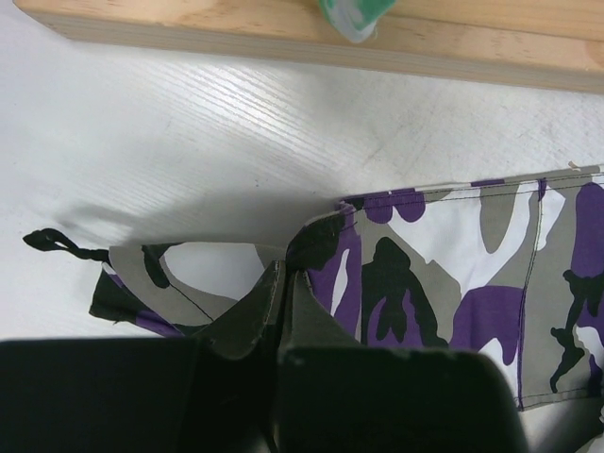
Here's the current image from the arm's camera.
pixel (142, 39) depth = 19.3 centimetres.
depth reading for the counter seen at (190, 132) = 22.7 centimetres.
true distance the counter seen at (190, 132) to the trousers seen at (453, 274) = 20.8 centimetres.
